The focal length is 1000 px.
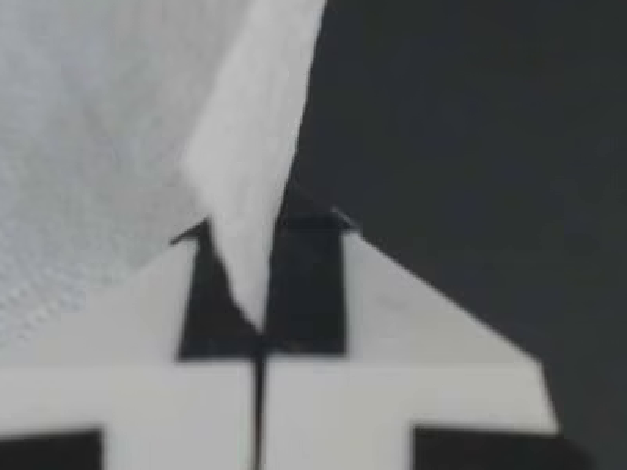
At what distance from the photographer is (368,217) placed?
0.208 metres

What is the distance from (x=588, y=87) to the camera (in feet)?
0.752

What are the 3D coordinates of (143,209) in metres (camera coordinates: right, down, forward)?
(-0.032, -0.005, 0.190)

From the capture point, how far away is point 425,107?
0.218 metres

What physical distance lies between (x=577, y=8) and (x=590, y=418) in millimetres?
95

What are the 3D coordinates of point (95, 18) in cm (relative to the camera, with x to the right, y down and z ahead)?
(-4.4, -4.4, 20.0)

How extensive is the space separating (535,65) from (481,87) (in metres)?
0.015

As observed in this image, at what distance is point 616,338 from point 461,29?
0.075 metres

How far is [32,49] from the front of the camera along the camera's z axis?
196 mm

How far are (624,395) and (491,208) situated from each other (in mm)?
47

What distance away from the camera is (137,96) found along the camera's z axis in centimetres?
19.6

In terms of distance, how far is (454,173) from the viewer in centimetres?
21.5

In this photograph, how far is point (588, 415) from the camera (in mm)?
204

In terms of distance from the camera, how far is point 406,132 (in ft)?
0.707

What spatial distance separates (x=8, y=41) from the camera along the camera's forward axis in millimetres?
195

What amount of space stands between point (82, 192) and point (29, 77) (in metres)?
0.026

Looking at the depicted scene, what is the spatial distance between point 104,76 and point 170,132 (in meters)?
0.018

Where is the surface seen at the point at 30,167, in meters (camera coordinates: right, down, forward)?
(-0.054, -0.013, 0.188)
